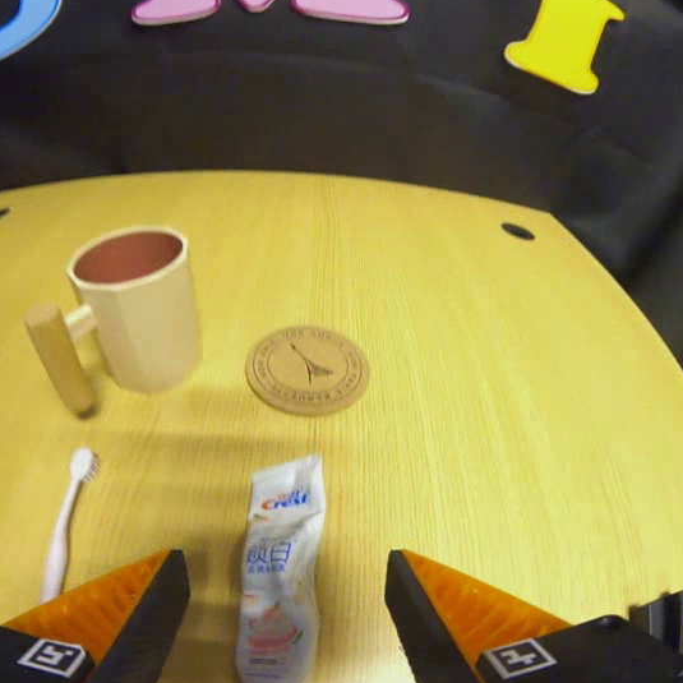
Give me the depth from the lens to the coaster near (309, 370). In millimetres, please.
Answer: 289 millimetres
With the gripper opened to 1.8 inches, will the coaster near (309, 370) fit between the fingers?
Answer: no
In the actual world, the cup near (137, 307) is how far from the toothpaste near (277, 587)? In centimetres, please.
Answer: 17.9 centimetres
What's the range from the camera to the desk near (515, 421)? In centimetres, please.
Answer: 26.3 centimetres
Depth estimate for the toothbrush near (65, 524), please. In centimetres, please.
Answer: 20.0 centimetres
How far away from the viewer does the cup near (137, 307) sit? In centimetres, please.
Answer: 21.7 centimetres
